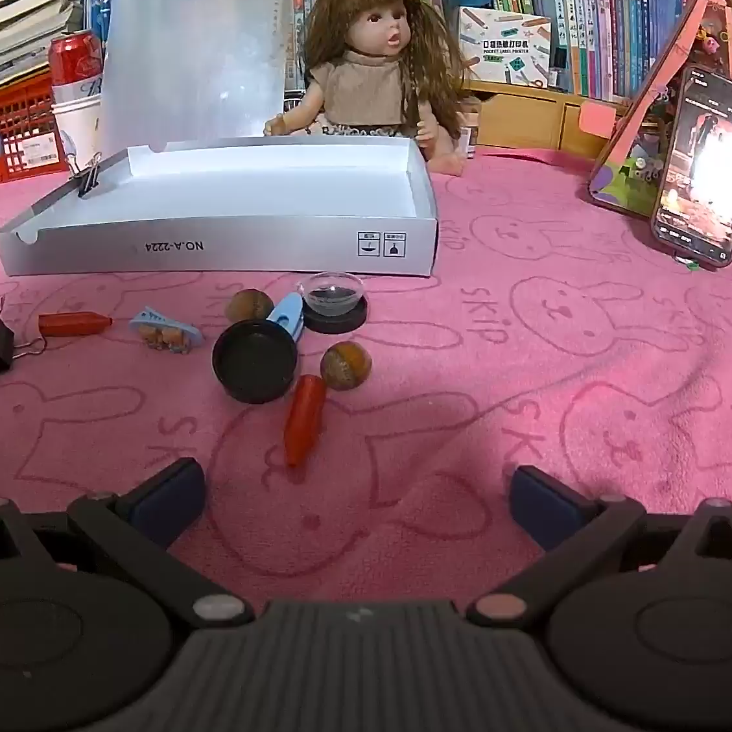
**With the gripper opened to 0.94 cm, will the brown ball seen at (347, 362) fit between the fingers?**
No.

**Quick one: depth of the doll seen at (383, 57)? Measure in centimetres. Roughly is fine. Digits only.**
43

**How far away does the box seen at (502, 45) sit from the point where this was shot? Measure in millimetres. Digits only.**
485

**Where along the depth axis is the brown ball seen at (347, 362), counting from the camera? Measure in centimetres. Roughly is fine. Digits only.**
19

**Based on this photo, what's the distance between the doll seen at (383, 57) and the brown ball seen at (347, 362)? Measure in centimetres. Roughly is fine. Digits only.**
39

